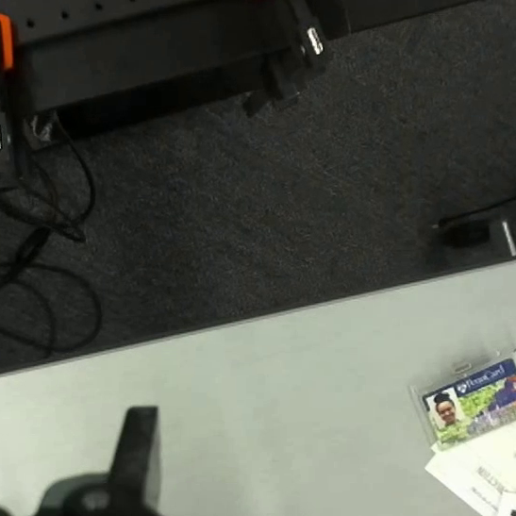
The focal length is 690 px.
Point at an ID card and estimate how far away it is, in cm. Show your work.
Pixel: (478, 401)
Edges: (463, 375), (486, 432)
Size in pixels = √((486 - 463)² + (432 - 375)²) = 61 px
Physical size ≈ 5.7 cm
Distance from the camera = focal length · physical size / size in pixels = 690 · 5.7 / 61 = 64.5 cm
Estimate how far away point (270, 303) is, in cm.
127.9
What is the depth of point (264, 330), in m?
0.58
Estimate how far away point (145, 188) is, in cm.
120.8
